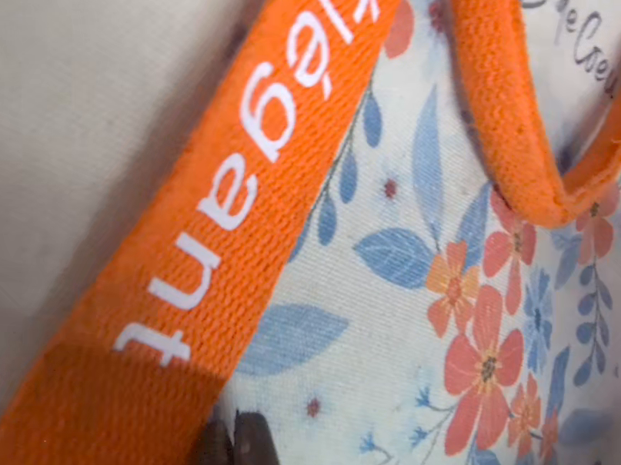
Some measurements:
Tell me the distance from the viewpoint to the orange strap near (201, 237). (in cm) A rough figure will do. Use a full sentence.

The distance from the camera to the orange strap near (201, 237) is 9 cm.

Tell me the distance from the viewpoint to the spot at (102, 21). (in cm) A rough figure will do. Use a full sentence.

The distance from the camera to the spot at (102, 21) is 7 cm.

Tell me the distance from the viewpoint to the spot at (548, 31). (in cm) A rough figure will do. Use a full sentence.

The distance from the camera to the spot at (548, 31) is 18 cm.

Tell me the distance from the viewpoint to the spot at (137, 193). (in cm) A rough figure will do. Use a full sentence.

The distance from the camera to the spot at (137, 193) is 8 cm.

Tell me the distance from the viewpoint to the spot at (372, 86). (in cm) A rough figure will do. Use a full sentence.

The distance from the camera to the spot at (372, 86) is 12 cm.

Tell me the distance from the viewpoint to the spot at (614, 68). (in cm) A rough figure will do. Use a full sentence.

The distance from the camera to the spot at (614, 68) is 21 cm.

